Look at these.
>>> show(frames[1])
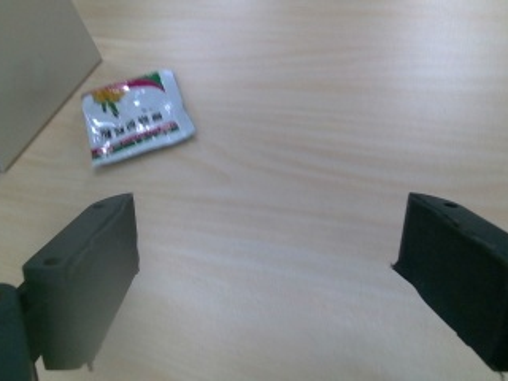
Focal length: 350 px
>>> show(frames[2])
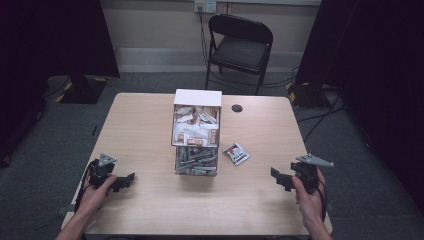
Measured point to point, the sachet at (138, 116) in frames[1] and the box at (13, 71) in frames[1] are 9 centimeters apart.
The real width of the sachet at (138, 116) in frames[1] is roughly 7 centimeters.
